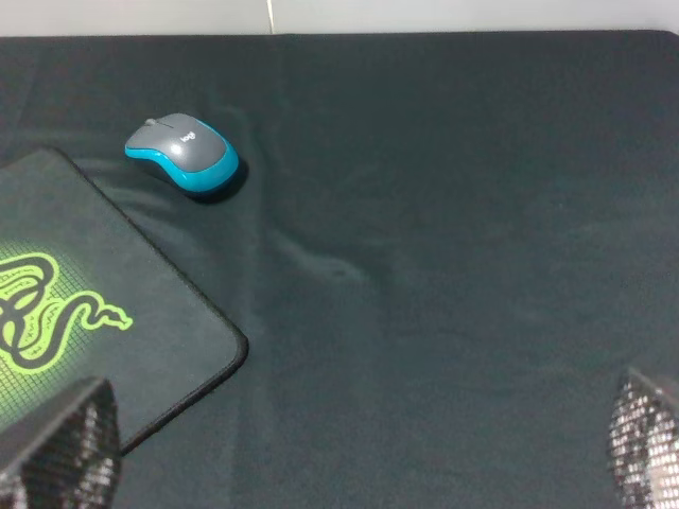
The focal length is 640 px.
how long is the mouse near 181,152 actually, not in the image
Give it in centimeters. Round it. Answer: Approx. 8 centimeters.
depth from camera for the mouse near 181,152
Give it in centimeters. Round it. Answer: Approx. 46 centimeters.
